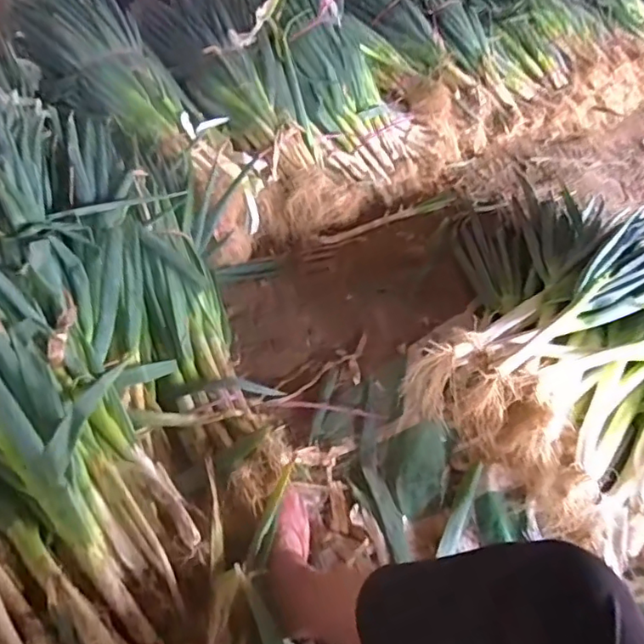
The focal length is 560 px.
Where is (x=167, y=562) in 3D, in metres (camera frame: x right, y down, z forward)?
(-0.210, 0.327, 0.770)

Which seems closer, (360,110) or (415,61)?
(360,110)

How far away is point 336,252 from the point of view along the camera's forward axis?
1.527 metres

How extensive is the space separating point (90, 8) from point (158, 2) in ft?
1.042

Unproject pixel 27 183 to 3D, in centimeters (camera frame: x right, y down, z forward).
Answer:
(-53.1, -25.1, 100.6)

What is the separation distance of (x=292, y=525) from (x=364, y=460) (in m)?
0.208

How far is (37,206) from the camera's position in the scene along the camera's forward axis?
3.299 feet

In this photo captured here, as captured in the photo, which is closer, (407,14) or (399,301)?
(399,301)

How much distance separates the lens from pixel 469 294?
4.591 feet

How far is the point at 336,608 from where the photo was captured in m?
0.779

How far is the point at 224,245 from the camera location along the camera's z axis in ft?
4.376

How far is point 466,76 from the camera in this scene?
6.792ft

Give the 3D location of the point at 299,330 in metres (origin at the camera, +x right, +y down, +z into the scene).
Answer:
(-0.051, 0.020, 1.270)

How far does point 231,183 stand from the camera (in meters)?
1.349

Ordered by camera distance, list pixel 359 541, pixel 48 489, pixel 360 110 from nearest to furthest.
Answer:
pixel 48 489 < pixel 359 541 < pixel 360 110

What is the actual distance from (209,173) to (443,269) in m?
0.648

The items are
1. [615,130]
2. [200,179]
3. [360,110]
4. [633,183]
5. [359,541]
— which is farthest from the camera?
[615,130]

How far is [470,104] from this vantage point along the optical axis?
2.039m

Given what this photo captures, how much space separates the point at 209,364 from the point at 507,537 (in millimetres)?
591

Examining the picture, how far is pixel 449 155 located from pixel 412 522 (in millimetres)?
1422

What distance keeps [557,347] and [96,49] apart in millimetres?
1343

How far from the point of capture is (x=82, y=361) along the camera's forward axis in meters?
0.883

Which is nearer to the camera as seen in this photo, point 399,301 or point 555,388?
point 555,388
